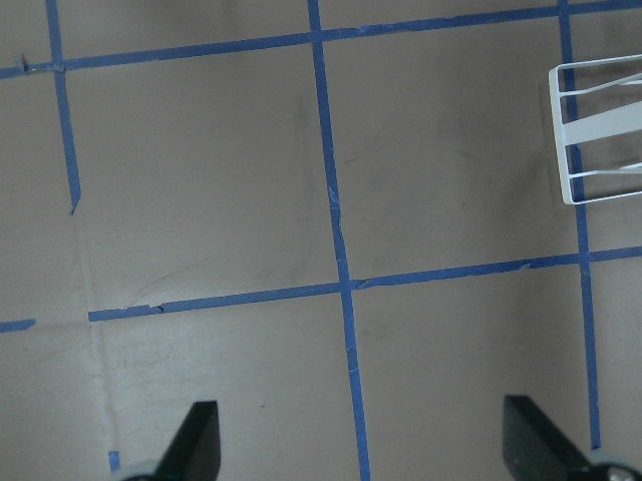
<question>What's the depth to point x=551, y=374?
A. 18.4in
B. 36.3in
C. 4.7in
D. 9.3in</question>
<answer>A</answer>
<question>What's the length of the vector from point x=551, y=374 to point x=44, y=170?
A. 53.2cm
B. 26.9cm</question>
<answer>A</answer>
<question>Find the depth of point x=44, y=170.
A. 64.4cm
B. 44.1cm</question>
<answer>B</answer>
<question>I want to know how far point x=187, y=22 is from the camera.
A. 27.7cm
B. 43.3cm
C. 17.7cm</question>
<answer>B</answer>
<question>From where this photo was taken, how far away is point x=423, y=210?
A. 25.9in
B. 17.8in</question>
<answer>B</answer>
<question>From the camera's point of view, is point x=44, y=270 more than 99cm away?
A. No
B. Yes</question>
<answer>A</answer>
